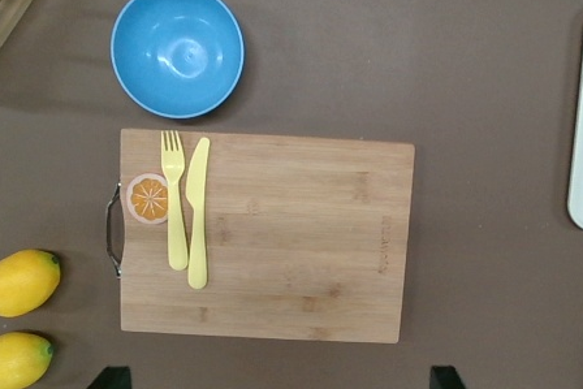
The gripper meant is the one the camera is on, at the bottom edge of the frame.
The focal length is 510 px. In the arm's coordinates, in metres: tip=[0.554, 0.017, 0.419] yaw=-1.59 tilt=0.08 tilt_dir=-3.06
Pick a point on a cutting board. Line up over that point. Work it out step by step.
Cutting board: at (307, 214)
Going straight down, the gripper lands at: (301, 179)
Gap right in the image ~ 0.006 m
Gap up in the image ~ -0.040 m
Image right, in the arm's axes = (cos(yaw), sin(yaw)) = (cos(-1.59), sin(-1.59)) = (-0.019, -1.000)
Image up, in the arm's axes = (-sin(yaw), cos(yaw)) = (1.000, -0.019)
Move = gap right * image right + gap up * image up = 0.006 * (-0.019, -1.000) + (-0.040) * (1.000, -0.019) = (-0.040, -0.005) m
Target = tip + move = (0.554, 0.017) + (-0.040, -0.005) = (0.514, 0.012) m
Length of the move = sqrt((-0.040)**2 + (-0.005)**2) = 0.040 m
Already lined up (within 0.02 m)? 0.040 >= 0.02, so no
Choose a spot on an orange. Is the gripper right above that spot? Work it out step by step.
Orange: at (146, 197)
Going straight down, the gripper lands at: (301, 179)
Gap right in the image ~ -0.177 m
Gap up in the image ~ -0.014 m
Image right, in the arm's axes = (cos(yaw), sin(yaw)) = (cos(-1.59), sin(-1.59)) = (-0.019, -1.000)
Image up, in the arm's axes = (-sin(yaw), cos(yaw)) = (1.000, -0.019)
Move = gap right * image right + gap up * image up = -0.177 * (-0.019, -1.000) + (-0.014) * (1.000, -0.019) = (-0.011, 0.177) m
Target = tip + move = (0.554, 0.017) + (-0.011, 0.177) = (0.543, 0.194) m
Length of the move = sqrt((-0.011)**2 + 0.177**2) = 0.177 m
Lined up (within 0.02 m)? 0.177 >= 0.02, so no
